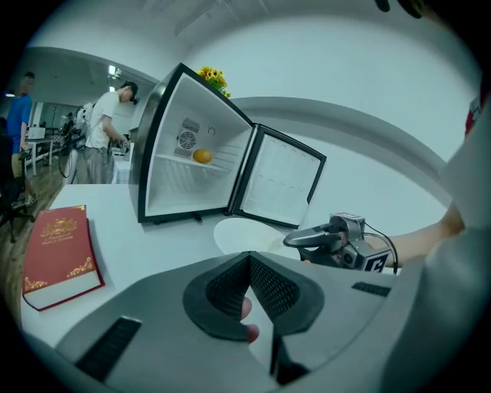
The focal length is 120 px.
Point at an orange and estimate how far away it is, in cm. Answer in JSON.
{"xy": [202, 155], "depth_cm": 45.8}
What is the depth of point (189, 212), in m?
0.415
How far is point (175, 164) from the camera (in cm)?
48.8
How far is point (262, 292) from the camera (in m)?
0.077
